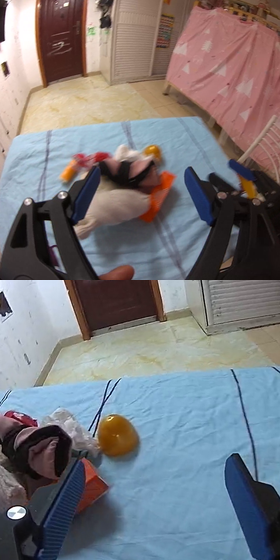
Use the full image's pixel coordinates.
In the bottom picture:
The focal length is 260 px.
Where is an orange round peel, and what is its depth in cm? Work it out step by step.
Pixel: (117, 435)
Edges: (106, 416), (126, 455)
Size in the image = √((126 − 106)² + (455 − 416)²) = 44 px
Actual size ≈ 4.3 cm
Depth = focal length × actual size / size in the image = 260 × 4.3 / 44 = 25.4 cm
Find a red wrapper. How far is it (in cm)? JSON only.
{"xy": [17, 416], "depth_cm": 23.8}
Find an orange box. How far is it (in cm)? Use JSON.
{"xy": [95, 484], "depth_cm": 18.7}
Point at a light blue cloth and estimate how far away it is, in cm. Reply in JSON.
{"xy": [194, 552], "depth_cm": 15.5}
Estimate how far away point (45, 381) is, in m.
2.103
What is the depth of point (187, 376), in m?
0.329
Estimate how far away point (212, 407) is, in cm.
27.3
